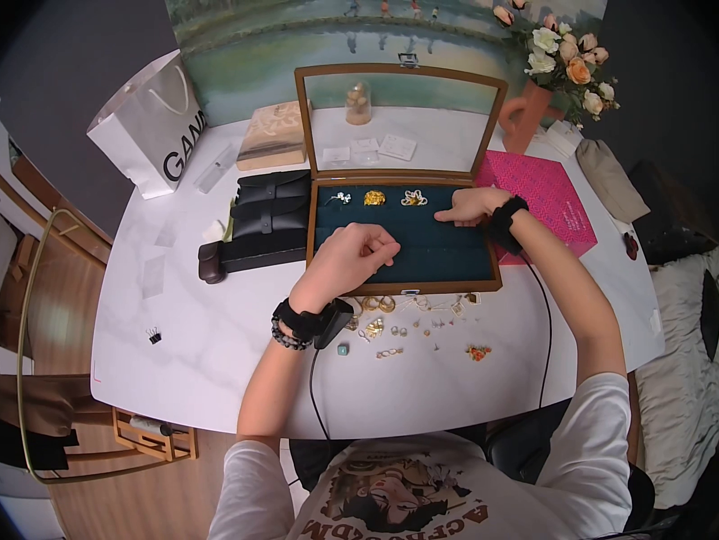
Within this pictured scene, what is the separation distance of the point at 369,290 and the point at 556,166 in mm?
519

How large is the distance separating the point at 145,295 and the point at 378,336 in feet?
1.723

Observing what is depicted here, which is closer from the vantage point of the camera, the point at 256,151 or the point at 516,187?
the point at 516,187

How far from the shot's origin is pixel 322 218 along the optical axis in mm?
527

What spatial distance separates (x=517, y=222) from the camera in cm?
33.6

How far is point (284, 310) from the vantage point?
1.024ft

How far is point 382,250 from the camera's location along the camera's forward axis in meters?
0.359

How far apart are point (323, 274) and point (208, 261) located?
30.0 centimetres

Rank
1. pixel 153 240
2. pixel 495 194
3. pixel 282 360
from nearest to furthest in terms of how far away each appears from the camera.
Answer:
1. pixel 282 360
2. pixel 495 194
3. pixel 153 240

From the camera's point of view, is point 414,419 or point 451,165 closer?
point 414,419

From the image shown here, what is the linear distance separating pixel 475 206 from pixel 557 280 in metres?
0.169

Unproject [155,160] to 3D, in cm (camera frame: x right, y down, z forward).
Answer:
(-52.5, -29.0, 52.9)

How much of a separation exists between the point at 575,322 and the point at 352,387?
1.135 feet

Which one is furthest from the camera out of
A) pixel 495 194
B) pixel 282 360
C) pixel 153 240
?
pixel 153 240

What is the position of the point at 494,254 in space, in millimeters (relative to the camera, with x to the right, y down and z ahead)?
(258, -32, 484)

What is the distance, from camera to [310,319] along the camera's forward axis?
0.308 meters

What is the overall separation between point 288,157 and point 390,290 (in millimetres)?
388

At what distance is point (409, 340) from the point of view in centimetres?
45.2

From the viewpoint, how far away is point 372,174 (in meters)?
0.578

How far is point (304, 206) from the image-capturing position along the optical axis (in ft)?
1.764

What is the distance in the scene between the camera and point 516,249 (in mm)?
381

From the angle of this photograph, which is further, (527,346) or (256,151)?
(256,151)

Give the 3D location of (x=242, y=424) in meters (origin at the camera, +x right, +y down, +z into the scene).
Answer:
(-0.168, 0.217, 0.322)
